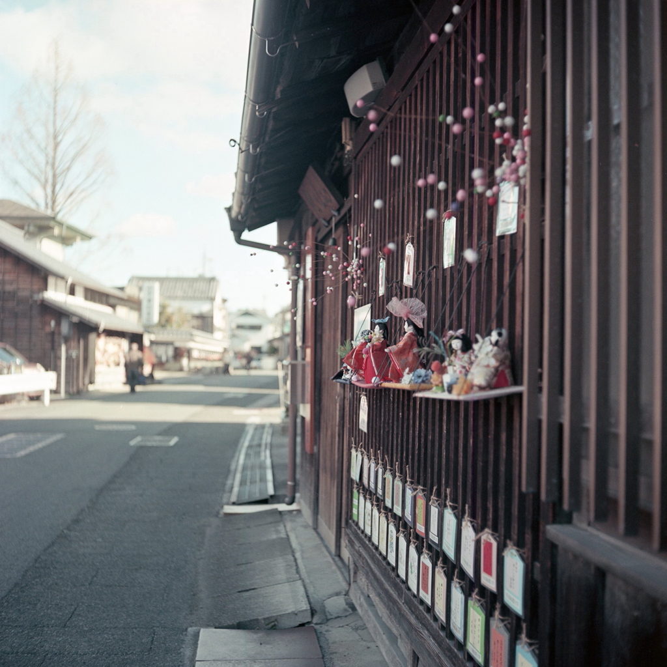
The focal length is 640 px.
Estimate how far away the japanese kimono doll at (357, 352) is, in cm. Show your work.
Edges: (363, 330), (354, 379)
Actual size ≈ 29.3 cm
Size in pixels = √((363 - 354)² + (379 - 330)²) = 50 px
Distance from the camera = focal length × actual size / size in pixels = 640 × 29.3 / 50 = 375.0 cm
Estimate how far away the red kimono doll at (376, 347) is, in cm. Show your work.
Edges: (374, 320), (377, 383)
Actual size ≈ 34.1 cm
Size in pixels = √((377 - 374)² + (383 - 320)²) = 63 px
Distance from the camera = focal length × actual size / size in pixels = 640 × 34.1 / 63 = 346.4 cm
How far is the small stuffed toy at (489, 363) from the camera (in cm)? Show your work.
Edges: (495, 328), (495, 387)
Actual size ≈ 19.0 cm
Size in pixels = 387 - 328 = 59 px
Distance from the camera = focal length × actual size / size in pixels = 640 × 19.0 / 59 = 206.1 cm
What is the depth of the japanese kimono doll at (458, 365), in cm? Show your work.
Edges: (460, 329), (457, 394)
Actual size ≈ 23.0 cm
Size in pixels = √((460 - 457)² + (394 - 329)²) = 65 px
Distance from the camera = focal length × actual size / size in pixels = 640 × 23.0 / 65 = 226.5 cm
